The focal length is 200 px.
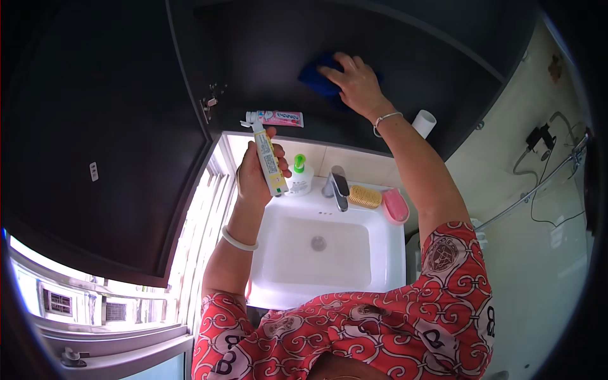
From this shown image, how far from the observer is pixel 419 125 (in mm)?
385

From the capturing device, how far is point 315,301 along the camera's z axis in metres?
0.46

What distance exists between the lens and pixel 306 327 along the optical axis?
9.87 inches

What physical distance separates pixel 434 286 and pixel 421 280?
1.37 inches

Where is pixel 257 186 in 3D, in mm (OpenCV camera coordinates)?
(-73, -1, 325)

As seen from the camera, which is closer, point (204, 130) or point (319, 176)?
point (204, 130)

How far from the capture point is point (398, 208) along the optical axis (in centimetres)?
64.6

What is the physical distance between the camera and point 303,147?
63.1cm

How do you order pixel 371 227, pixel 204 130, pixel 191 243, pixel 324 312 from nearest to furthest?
pixel 324 312 → pixel 204 130 → pixel 191 243 → pixel 371 227

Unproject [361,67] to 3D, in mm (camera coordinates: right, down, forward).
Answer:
(111, -219, 300)

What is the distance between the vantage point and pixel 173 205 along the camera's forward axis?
1.029 feet

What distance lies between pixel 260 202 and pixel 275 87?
280mm

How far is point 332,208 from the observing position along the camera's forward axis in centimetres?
70.6

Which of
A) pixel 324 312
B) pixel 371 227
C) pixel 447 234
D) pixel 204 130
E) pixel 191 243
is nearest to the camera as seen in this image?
pixel 447 234

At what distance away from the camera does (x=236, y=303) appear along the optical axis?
291 mm

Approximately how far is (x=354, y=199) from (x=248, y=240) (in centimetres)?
42.5

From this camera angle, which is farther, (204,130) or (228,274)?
(204,130)

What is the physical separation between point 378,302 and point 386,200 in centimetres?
47.5

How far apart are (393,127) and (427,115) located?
0.561 ft

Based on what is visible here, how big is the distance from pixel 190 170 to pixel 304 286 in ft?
1.60

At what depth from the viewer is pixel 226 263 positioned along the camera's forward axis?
0.30 meters

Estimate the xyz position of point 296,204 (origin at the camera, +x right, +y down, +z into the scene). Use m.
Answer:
(-0.016, 0.062, 0.692)
